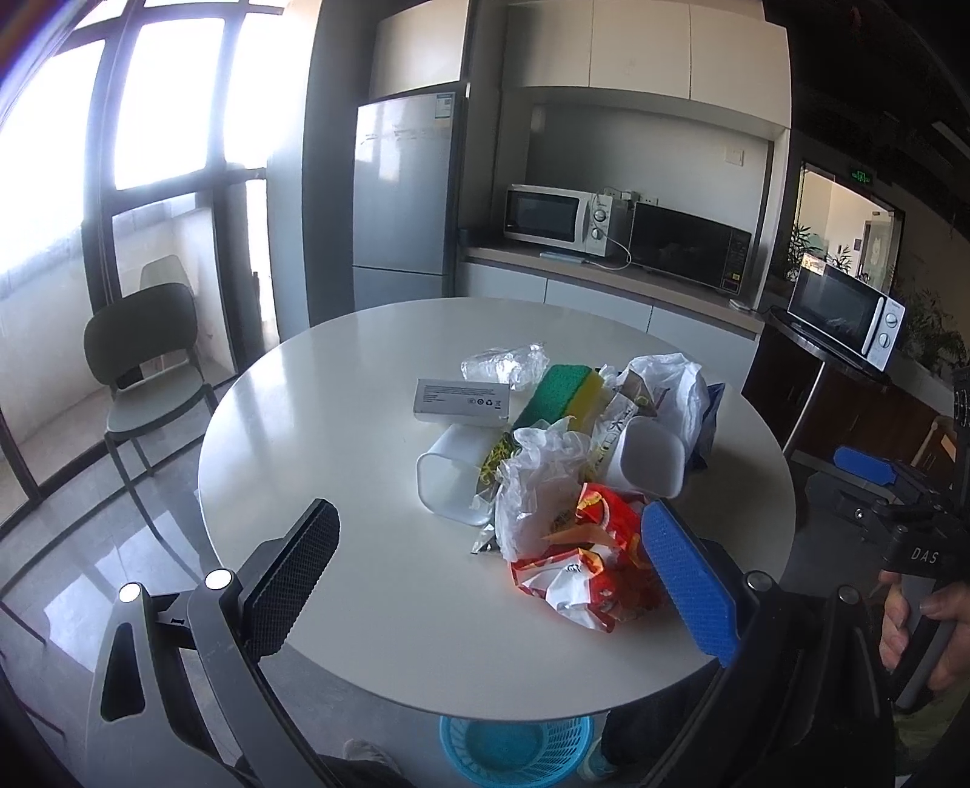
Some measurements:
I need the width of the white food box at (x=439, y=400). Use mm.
My estimate is 33 millimetres.
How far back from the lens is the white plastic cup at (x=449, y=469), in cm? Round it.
25 centimetres.
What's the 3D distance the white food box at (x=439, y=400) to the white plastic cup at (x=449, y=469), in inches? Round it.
About 2 inches.
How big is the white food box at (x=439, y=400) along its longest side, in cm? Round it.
That's around 7 centimetres.
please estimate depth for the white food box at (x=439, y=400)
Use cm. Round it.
27 centimetres or so.
